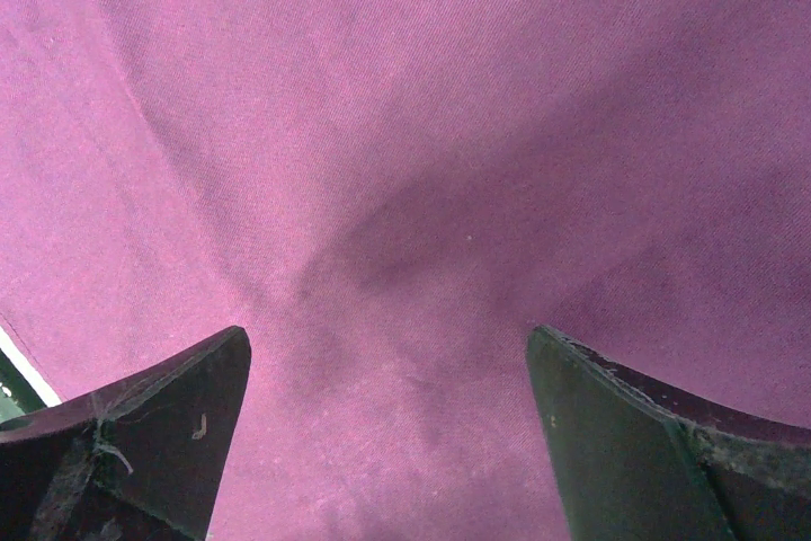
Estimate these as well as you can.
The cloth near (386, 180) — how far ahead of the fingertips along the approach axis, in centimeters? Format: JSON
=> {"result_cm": 4.0}
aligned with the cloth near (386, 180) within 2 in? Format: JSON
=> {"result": true}
